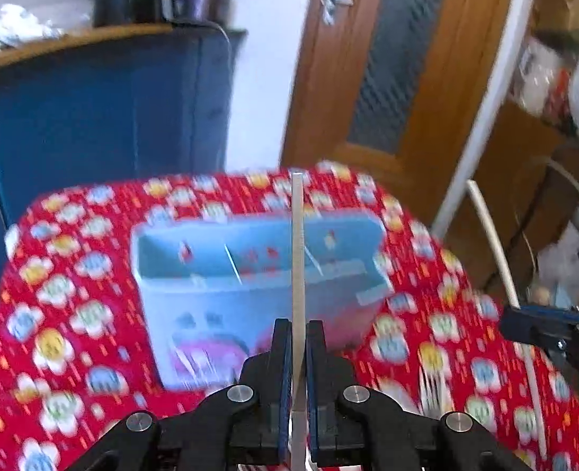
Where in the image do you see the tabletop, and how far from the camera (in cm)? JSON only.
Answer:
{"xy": [60, 306], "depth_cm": 25.3}

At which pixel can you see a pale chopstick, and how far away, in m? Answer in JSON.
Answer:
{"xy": [297, 253], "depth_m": 0.137}

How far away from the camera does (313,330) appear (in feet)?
0.36

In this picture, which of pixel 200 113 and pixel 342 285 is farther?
pixel 200 113

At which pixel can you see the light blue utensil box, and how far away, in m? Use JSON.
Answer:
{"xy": [256, 285], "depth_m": 0.186}

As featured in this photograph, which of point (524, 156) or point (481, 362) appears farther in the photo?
point (524, 156)

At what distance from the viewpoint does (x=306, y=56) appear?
4.232 feet

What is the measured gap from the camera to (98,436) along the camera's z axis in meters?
0.17

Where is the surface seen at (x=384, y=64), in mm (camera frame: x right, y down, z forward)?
(407, -749, 1252)

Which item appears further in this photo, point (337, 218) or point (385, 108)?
point (385, 108)

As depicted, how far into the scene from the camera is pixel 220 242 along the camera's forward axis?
0.774ft

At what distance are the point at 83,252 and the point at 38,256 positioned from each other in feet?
0.19

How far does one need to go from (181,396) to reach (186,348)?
5.7 centimetres

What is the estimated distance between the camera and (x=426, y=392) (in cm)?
24.7

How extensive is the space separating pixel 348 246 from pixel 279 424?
22.7 centimetres

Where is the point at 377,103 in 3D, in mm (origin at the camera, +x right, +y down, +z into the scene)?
(393, -601, 1359)

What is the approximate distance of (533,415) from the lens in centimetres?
22.3

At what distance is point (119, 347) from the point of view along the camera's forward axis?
0.25 m

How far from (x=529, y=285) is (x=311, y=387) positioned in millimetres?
758

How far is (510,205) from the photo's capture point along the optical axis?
110.0 cm
